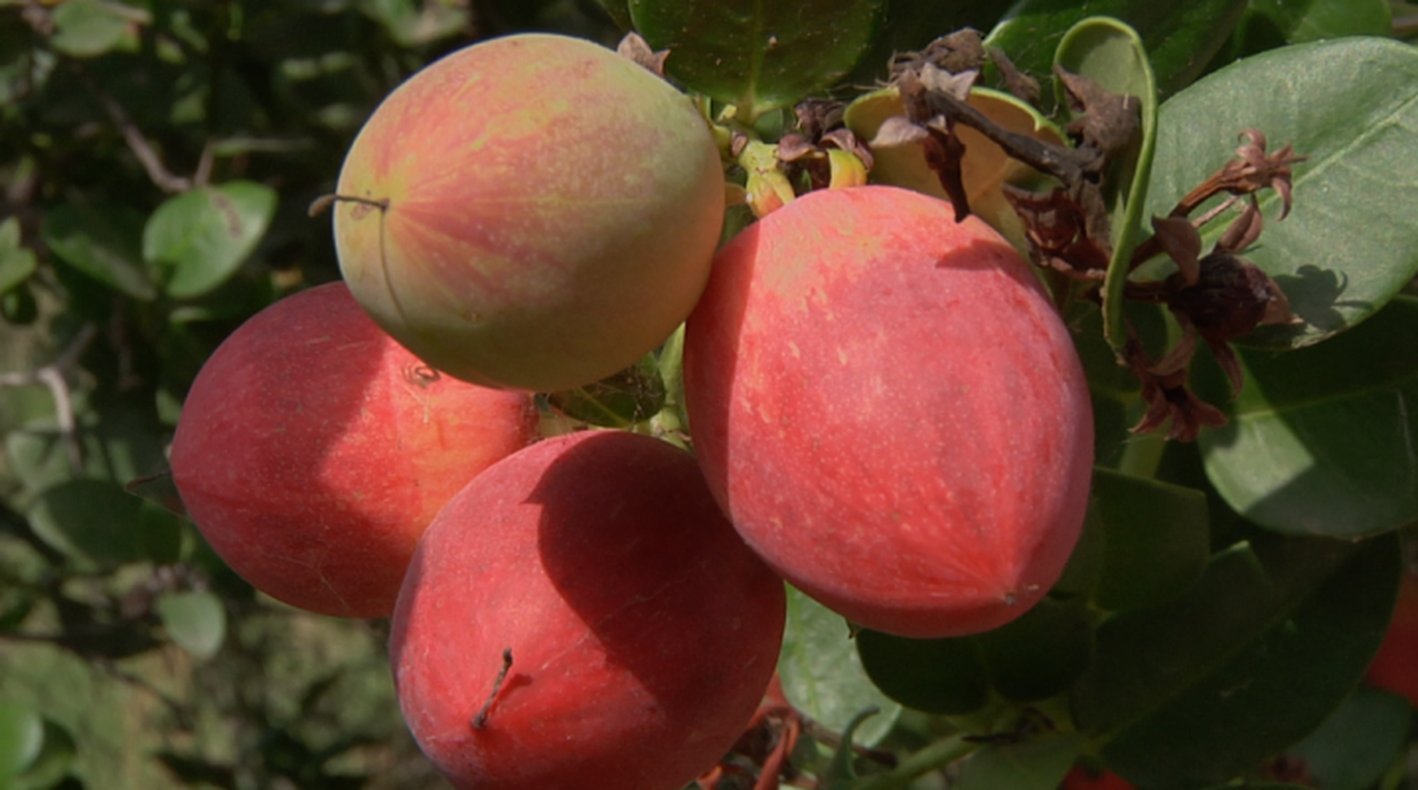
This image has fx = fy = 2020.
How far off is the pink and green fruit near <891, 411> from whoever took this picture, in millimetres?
168 mm.
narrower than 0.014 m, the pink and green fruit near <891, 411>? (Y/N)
N.
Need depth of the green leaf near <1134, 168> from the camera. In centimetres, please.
17.7 cm.
